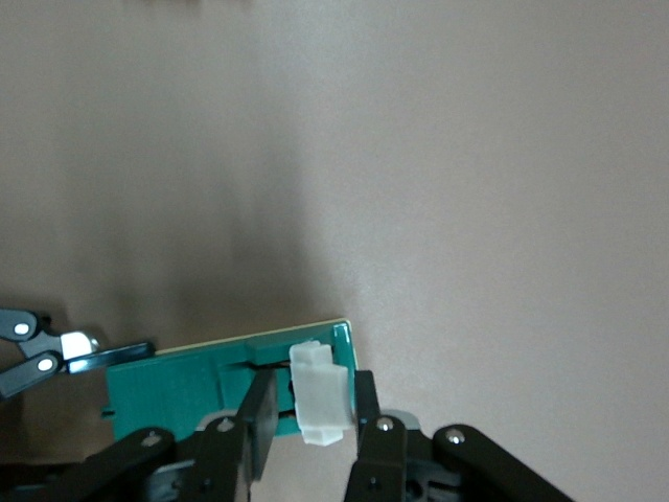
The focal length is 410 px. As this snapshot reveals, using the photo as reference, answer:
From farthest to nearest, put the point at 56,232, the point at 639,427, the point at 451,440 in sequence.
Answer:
the point at 639,427 → the point at 56,232 → the point at 451,440

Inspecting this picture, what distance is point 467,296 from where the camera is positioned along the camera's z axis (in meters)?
0.237

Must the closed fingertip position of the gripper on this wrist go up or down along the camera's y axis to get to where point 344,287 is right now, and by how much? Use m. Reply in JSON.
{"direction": "up", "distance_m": 0.040}

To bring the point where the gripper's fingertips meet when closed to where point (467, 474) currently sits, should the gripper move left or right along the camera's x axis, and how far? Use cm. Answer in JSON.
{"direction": "right", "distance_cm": 4.2}

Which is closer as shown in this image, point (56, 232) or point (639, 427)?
point (56, 232)

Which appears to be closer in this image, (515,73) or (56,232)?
(56,232)

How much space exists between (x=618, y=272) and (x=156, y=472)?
0.870 feet

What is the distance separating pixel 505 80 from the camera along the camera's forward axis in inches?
9.74

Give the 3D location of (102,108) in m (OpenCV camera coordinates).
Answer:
(-0.132, -0.082, 0.226)

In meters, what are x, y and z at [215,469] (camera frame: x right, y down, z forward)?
(-0.028, 0.050, 0.092)

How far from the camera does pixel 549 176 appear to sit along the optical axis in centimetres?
24.6

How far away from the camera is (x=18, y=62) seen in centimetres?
22.4

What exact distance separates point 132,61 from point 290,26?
93 mm

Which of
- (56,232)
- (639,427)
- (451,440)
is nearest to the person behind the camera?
(451,440)

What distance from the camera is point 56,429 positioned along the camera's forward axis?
0.213 metres

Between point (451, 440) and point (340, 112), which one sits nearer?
point (451, 440)

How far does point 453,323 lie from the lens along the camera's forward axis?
0.772ft

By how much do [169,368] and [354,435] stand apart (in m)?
0.107

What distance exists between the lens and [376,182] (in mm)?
237

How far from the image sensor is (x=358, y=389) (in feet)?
0.470

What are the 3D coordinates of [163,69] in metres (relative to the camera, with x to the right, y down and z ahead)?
(-0.100, -0.105, 0.231)

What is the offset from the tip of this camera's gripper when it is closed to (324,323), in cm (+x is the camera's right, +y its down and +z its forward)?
(0.4, -2.2, 5.3)

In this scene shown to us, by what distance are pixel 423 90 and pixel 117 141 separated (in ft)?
0.591

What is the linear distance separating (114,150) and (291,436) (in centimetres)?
18.8

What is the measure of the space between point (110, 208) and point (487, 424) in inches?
9.72

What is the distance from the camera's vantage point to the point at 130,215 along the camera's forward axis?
0.224m

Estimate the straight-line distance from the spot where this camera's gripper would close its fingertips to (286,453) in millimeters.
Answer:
80
